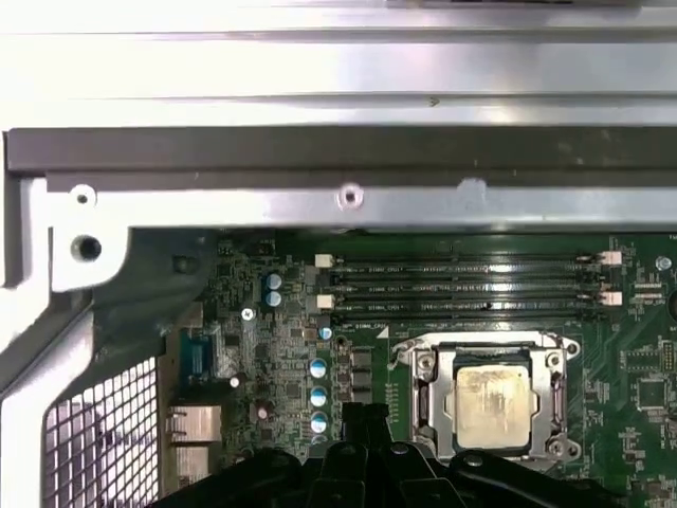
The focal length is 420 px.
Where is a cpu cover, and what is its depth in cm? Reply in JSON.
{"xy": [433, 406], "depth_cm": 22.1}
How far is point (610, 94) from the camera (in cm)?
25.9
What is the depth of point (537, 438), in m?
0.22
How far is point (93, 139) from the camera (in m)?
0.08
